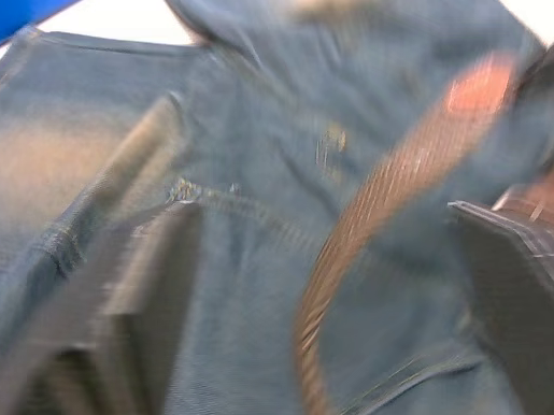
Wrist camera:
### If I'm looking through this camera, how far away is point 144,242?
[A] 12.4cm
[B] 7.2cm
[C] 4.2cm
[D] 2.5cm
[B]

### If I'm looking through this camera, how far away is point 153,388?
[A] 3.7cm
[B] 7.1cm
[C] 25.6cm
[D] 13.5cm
[B]

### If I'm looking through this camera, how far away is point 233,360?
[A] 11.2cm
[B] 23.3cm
[B]

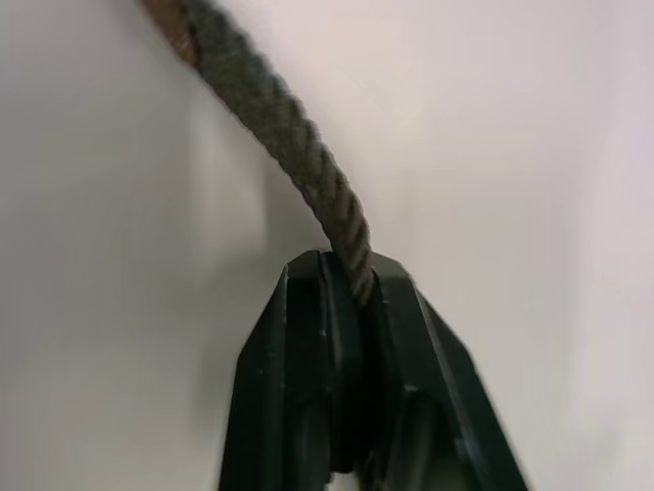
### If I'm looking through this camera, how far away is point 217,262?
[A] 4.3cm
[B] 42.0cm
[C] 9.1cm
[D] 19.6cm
[C]

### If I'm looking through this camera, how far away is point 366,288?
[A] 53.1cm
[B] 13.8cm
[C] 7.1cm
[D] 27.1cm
[C]

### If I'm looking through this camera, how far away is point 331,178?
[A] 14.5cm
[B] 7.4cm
[B]

